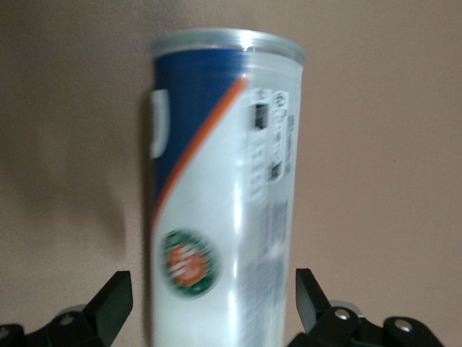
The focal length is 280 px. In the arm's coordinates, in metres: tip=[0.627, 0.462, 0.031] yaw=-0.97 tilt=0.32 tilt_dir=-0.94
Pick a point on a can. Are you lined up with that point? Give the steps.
Can: at (228, 83)
Spot straight below the gripper: (214, 276)
Error right in the picture ≈ -0.003 m
Error up in the picture ≈ 0.102 m
Picture right, in the arm's axes = (cos(yaw), sin(yaw)) = (cos(-0.97), sin(-0.97)) = (0.565, -0.825)
Picture up, in the arm's axes = (-sin(yaw), cos(yaw)) = (0.825, 0.565)
Move = error right * picture right + error up * picture up = -0.003 * (0.565, -0.825) + 0.102 * (0.825, 0.565) = (0.082, 0.060) m
Target = tip + move = (0.627, 0.462) + (0.082, 0.060) = (0.709, 0.522) m
Length of the move = sqrt(0.082^2 + 0.060^2) = 0.102 m
Lined up (within 0.02 m)? 0.102 >= 0.02, so no
